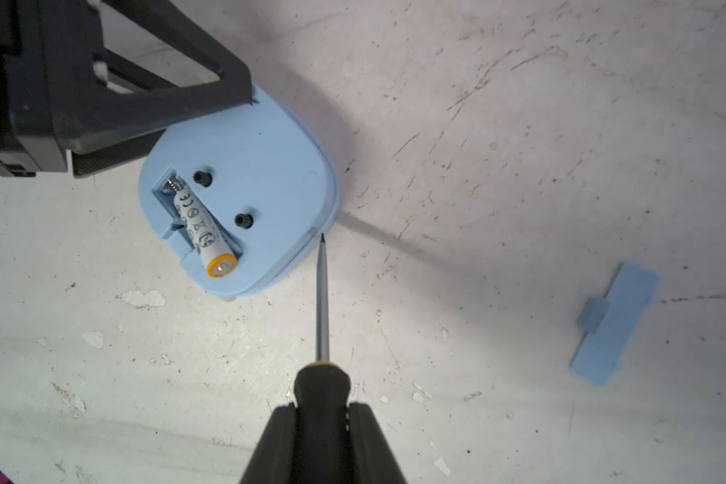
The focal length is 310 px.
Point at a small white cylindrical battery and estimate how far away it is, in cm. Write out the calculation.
Pixel: (201, 226)
Endpoints: (179, 179), (227, 275)
Size in pixels = sqrt((227 - 179)**2 + (275 - 179)**2) = 107 px
Actual size ~ 5.4 cm
Depth = focal length * actual size / size in pixels = 310 * 5.4 / 107 = 15.6 cm
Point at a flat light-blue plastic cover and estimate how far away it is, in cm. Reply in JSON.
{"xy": [614, 321], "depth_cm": 15.2}
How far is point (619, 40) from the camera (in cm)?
15.3
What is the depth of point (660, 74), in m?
0.150
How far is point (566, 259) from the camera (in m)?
0.158
